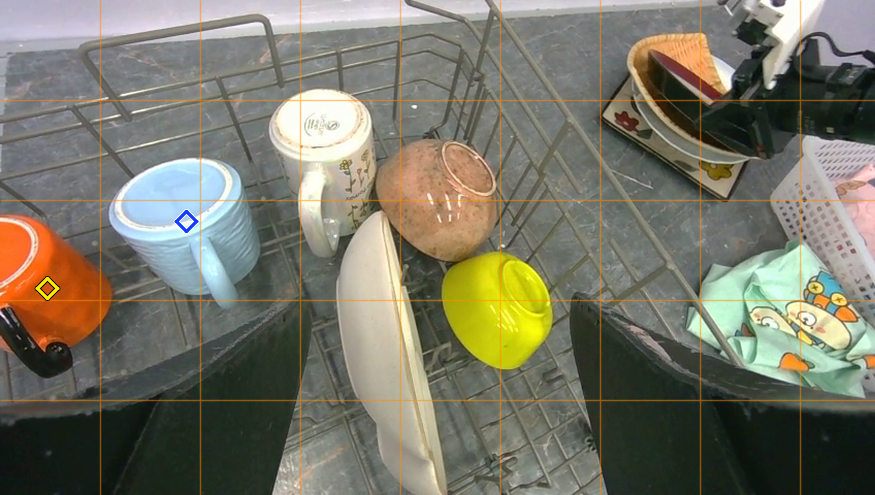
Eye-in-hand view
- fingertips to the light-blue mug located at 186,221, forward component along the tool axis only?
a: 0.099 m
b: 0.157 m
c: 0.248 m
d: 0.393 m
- b
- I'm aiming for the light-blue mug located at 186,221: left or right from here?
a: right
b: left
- b
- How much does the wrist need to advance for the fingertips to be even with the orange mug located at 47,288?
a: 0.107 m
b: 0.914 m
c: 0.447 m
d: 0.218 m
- a
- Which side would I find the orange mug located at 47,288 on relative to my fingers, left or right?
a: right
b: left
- b
